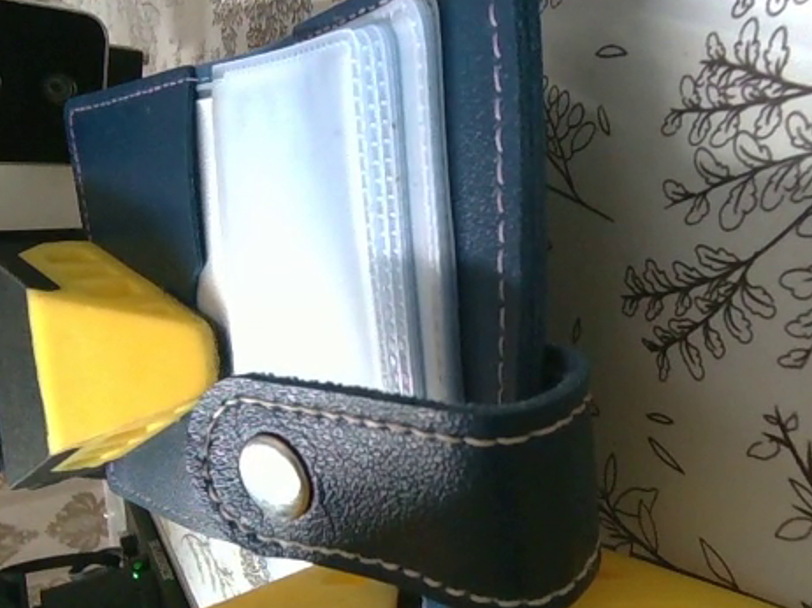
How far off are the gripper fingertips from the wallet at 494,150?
5.7 cm.
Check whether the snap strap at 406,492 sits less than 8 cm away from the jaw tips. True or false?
True.
